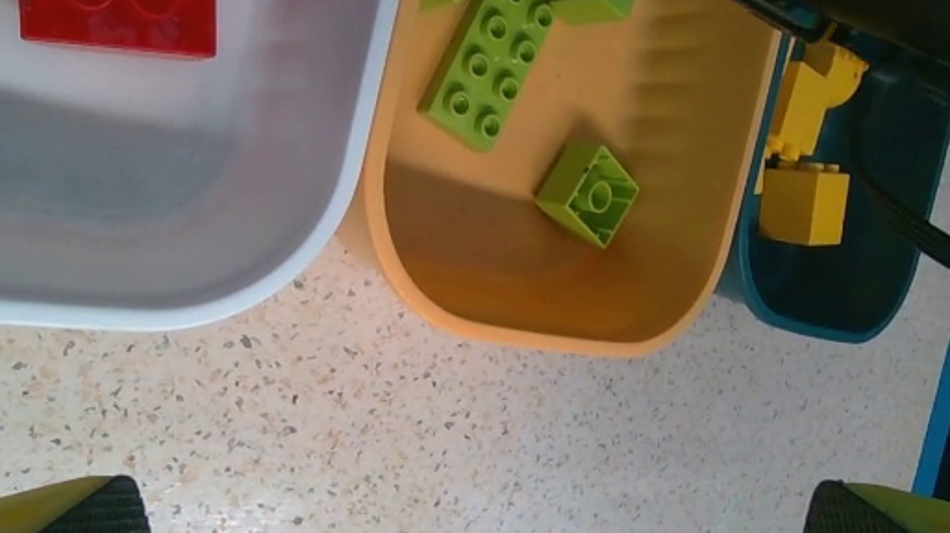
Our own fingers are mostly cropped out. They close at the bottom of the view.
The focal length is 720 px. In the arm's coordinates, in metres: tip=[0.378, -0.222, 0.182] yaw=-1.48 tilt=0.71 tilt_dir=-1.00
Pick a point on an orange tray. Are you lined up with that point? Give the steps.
Orange tray: at (669, 86)
Going straight down, the gripper lands at: (220, 336)
Error right in the picture ≈ 0.210 m
Error up in the picture ≈ 0.068 m
Picture right, in the arm's axes = (cos(yaw), sin(yaw)) = (cos(-1.48), sin(-1.48)) = (0.091, -0.996)
Picture up, in the arm's axes = (-sin(yaw), cos(yaw)) = (0.996, 0.091)
Move = error right · picture right + error up · picture up = 0.210 · (0.091, -0.996) + 0.068 · (0.996, 0.091) = (0.087, -0.203) m
Goal = tip + move = (0.378, -0.222) + (0.087, -0.203) = (0.465, -0.425) m
Distance to move = √(0.087² + (-0.203)²) = 0.221 m
Lined up (within 0.02 m)? 0.221 ≥ 0.02, so no
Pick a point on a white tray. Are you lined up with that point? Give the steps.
White tray: at (60, 187)
Going straight down, the gripper lands at: (220, 336)
Error right in the picture ≈ -0.024 m
Error up in the picture ≈ 0.034 m
Picture right, in the arm's axes = (cos(yaw), sin(yaw)) = (cos(-1.48), sin(-1.48)) = (0.091, -0.996)
Picture up, in the arm's axes = (-sin(yaw), cos(yaw)) = (0.996, 0.091)
Move = error right · picture right + error up · picture up = -0.024 · (0.091, -0.996) + 0.034 · (0.996, 0.091) = (0.032, 0.027) m
Goal = tip + move = (0.378, -0.222) + (0.032, 0.027) = (0.410, -0.195) m
Distance to move = √(0.032² + 0.027²) = 0.042 m
Lined up (within 0.02 m)? 0.042 ≥ 0.02, so no
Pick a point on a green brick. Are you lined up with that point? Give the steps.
Green brick: at (487, 63)
Going straight down, the gripper lands at: (220, 336)
Error right in the picture ≈ 0.116 m
Error up in the picture ≈ 0.074 m
Picture right, in the arm's axes = (cos(yaw), sin(yaw)) = (cos(-1.48), sin(-1.48)) = (0.091, -0.996)
Picture up, in the arm's axes = (-sin(yaw), cos(yaw)) = (0.996, 0.091)
Move = error right · picture right + error up · picture up = 0.116 · (0.091, -0.996) + 0.074 · (0.996, 0.091) = (0.084, -0.109) m
Goal = tip + move = (0.378, -0.222) + (0.084, -0.109) = (0.462, -0.331) m
Distance to move = √(0.084² + (-0.109)²) = 0.138 m
Lined up (within 0.02 m)? 0.138 ≥ 0.02, so no
